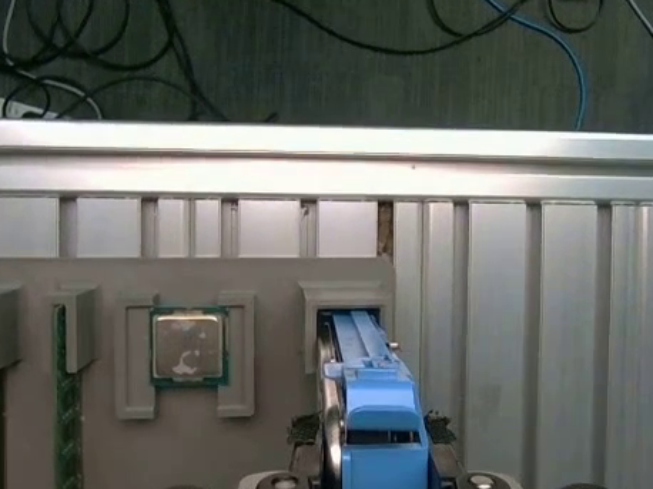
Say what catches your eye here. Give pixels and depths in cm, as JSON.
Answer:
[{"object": "disk", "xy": [364, 342], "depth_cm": 18.9}]

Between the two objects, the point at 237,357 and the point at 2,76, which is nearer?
the point at 237,357

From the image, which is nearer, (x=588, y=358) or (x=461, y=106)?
(x=588, y=358)

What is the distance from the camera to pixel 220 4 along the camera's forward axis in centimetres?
110.0

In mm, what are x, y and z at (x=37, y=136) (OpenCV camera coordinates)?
(-142, -53, 279)

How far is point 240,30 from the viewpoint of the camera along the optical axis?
3.625 ft

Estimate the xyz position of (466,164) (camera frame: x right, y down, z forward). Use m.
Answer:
(0.074, -0.042, 0.295)

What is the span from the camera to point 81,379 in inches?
10.89

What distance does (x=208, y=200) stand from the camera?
286 millimetres

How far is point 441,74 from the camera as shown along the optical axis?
44.81 inches

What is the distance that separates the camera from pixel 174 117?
110.4 cm

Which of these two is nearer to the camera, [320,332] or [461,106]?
[320,332]

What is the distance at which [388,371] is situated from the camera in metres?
0.156

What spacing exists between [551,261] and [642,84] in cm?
109.0

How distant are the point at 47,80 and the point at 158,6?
0.847ft

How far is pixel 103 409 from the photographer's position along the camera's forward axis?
0.911 feet

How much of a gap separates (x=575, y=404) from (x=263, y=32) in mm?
986

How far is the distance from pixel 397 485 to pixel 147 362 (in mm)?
173
